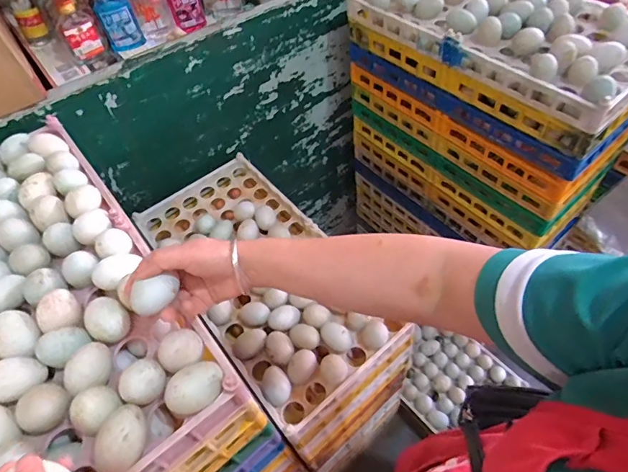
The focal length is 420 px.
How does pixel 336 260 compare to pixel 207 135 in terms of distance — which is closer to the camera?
pixel 336 260

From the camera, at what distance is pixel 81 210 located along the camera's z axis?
0.58 metres

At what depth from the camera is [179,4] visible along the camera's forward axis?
851 millimetres

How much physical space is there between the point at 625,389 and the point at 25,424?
19.71 inches

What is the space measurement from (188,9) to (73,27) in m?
0.22

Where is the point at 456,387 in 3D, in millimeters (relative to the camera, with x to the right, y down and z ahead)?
(399, 417, 1173)

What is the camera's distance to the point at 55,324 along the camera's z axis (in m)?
0.50

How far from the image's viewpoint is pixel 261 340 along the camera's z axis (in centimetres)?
75.3

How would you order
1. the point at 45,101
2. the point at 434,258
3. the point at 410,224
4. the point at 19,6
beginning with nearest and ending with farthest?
the point at 434,258 < the point at 45,101 < the point at 19,6 < the point at 410,224

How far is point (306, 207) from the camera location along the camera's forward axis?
1360mm

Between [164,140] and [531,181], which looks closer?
[531,181]

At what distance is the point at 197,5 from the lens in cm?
86.2

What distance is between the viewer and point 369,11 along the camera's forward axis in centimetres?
83.2

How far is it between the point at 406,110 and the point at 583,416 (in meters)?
0.80

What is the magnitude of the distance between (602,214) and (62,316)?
3.432ft

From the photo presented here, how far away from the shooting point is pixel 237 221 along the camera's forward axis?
3.006 ft

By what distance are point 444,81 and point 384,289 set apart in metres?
0.56

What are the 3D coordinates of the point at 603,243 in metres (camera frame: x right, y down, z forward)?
(0.704, 0.018, 0.985)

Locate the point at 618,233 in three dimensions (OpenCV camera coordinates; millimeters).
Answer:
(697, -7, 924)

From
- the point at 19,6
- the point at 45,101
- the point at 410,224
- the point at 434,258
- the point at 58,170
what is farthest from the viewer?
the point at 410,224

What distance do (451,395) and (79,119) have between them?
1.12m

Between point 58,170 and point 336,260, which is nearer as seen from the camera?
point 336,260

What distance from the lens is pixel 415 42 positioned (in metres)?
0.79
